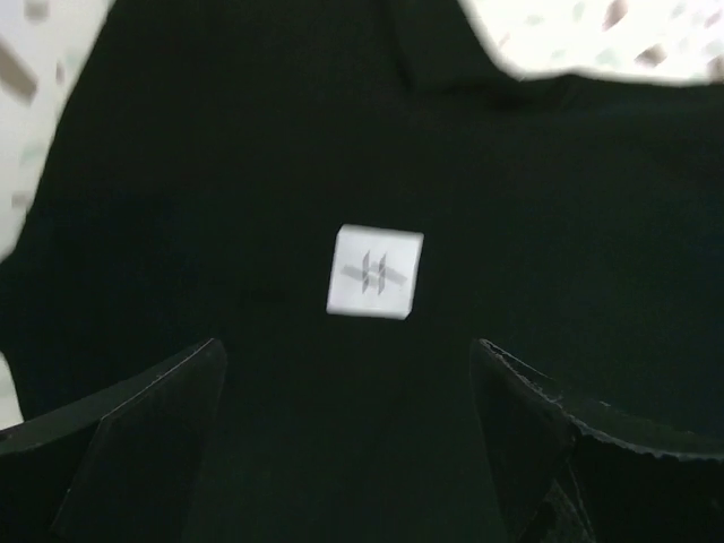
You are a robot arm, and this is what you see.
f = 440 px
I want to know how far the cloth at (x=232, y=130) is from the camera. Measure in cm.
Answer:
23.7 cm
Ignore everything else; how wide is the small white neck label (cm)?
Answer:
5.2 cm
